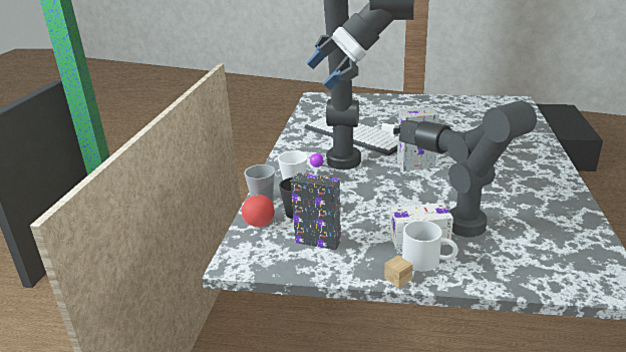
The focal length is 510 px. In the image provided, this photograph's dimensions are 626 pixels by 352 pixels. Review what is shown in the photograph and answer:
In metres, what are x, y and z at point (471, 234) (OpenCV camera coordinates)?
(0.365, 0.134, 1.173)

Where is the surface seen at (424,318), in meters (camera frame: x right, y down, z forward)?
(0.444, 0.563, 2.028)

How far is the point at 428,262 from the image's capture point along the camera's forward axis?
1.074 m

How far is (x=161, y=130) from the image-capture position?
1615 millimetres

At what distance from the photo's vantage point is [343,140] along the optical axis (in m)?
1.477

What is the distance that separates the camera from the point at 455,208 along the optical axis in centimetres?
123.0

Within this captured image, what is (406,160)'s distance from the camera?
1463 millimetres

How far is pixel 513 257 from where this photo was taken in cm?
111.1

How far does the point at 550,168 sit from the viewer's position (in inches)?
57.18

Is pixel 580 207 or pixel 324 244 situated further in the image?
pixel 580 207

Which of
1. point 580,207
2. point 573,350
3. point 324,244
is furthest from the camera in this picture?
point 573,350

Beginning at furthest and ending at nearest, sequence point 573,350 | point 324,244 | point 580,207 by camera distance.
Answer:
point 573,350, point 580,207, point 324,244

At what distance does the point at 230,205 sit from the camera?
2.310m

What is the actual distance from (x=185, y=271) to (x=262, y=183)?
72.2 cm

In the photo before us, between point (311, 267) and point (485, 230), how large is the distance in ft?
1.376

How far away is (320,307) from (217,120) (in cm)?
87.5

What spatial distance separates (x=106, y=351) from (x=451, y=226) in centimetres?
95.5

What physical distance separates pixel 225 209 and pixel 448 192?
116.0 centimetres

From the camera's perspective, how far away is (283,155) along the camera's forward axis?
1.429 meters

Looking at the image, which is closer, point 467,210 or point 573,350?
point 467,210

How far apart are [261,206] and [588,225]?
30.70 inches

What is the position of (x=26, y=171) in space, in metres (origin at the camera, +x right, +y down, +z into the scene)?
(-1.229, -0.018, 2.225)

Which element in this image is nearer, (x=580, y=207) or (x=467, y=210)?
(x=467, y=210)
